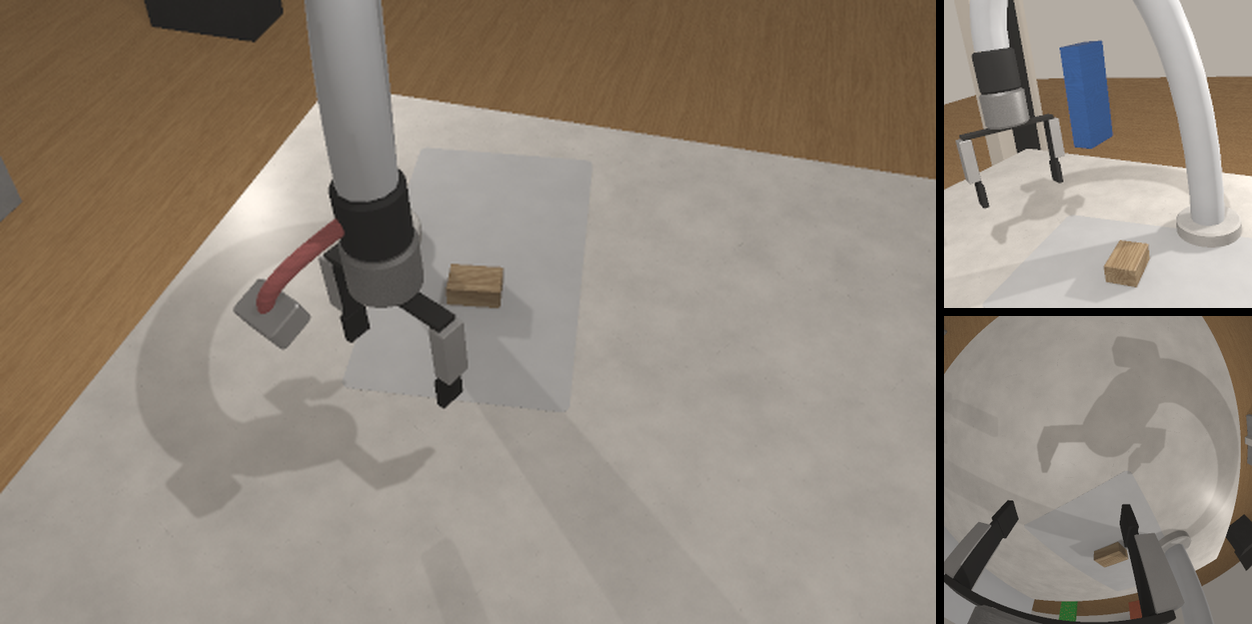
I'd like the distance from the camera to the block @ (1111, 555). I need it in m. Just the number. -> 0.238
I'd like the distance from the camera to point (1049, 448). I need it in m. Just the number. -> 0.183
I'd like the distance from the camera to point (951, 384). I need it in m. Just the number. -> 0.125
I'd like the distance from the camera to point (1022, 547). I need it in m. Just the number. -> 0.272
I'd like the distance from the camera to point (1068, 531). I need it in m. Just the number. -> 0.243
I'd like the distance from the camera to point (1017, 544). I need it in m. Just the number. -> 0.267
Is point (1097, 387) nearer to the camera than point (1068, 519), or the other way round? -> point (1097, 387)
